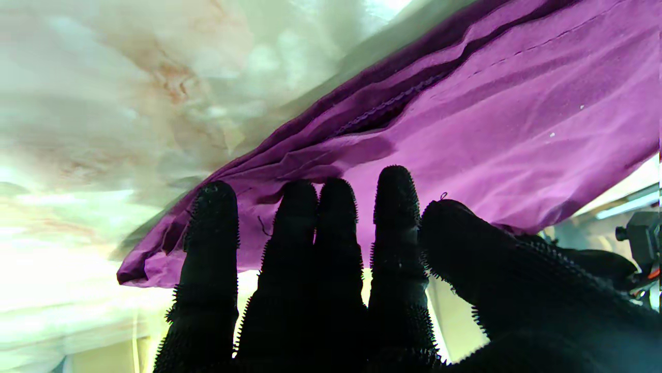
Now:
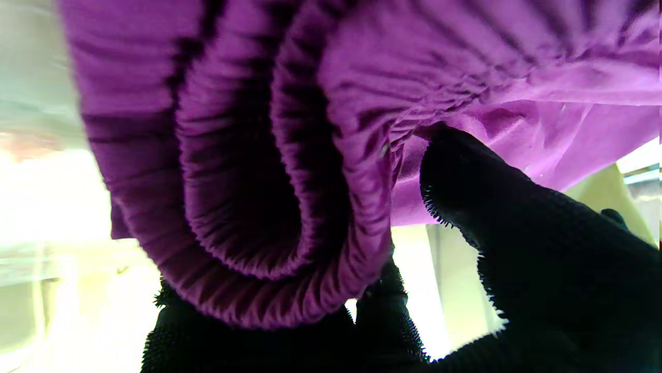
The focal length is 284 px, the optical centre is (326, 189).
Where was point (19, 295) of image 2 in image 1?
[122, 352]
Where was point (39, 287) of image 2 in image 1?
[136, 344]
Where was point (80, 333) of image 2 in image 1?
out of view
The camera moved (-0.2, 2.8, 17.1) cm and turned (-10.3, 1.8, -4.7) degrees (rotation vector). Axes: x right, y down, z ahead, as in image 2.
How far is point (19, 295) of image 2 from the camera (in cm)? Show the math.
In image 1: (122, 352)
Lens distortion: too large to triangulate
Estimated depth ~ 35.1 cm
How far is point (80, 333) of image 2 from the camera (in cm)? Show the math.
In image 1: out of view, so can't triangulate
Estimated depth ~ 37.0 cm
